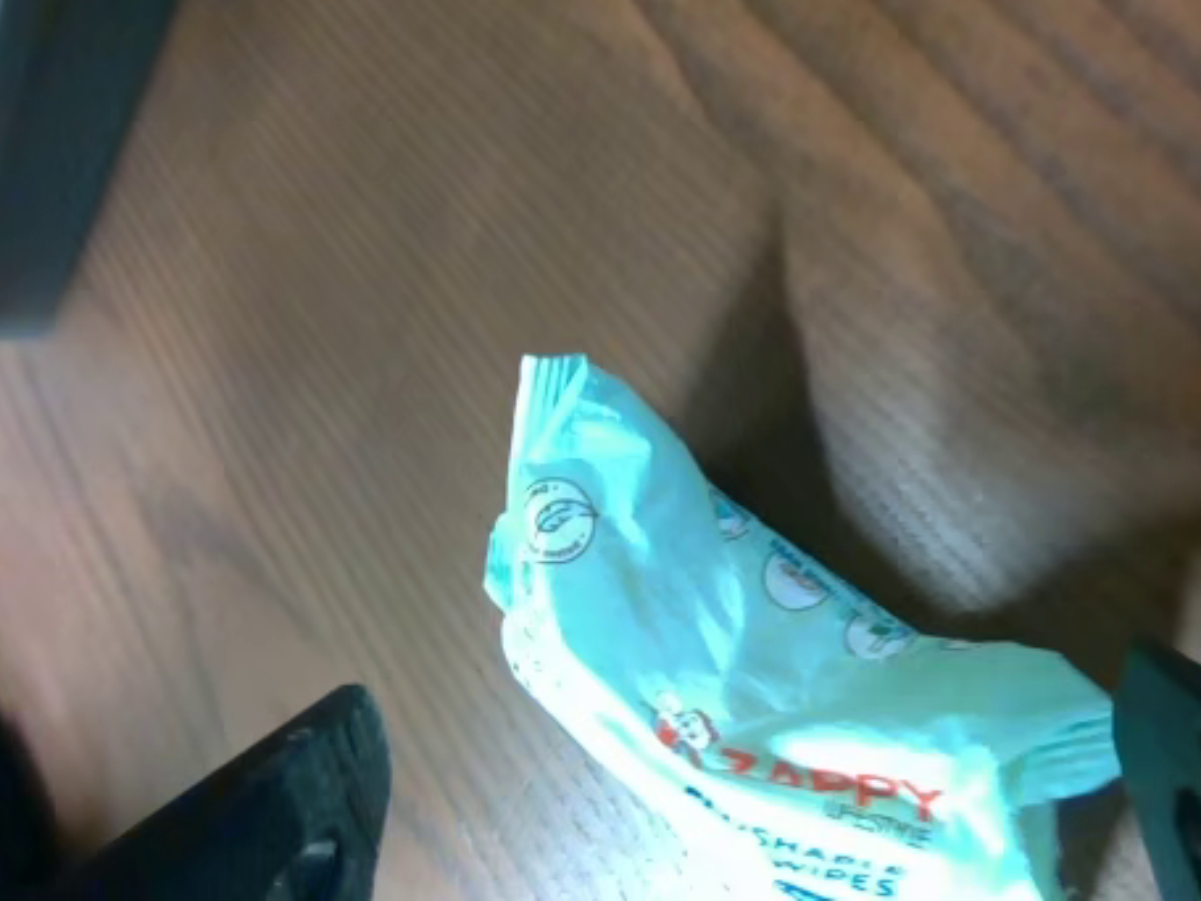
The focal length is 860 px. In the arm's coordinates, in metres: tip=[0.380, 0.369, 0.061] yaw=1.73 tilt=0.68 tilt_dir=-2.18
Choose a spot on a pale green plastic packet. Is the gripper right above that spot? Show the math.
Pale green plastic packet: pixel (854, 752)
Spot straight below the gripper: (855, 658)
Offset right in the image ≈ 0.004 m
Offset up in the image ≈ -0.010 m
Image right, in the arm's axes = (cos(yaw), sin(yaw)) = (cos(1.73), sin(1.73)) = (-0.159, 0.987)
Image up, in the arm's axes = (-sin(yaw), cos(yaw)) = (-0.987, -0.159)
Move = offset right × image right + offset up × image up = 0.004 × (-0.159, 0.987) + (-0.010) × (-0.987, -0.159) = (0.009, 0.006) m
Target = tip + move = (0.380, 0.369) + (0.009, 0.006) = (0.389, 0.375) m
Distance to move = √(0.009² + 0.006²) = 0.011 m
Lined up (within 0.02 m)? 0.011 < 0.02, so yes
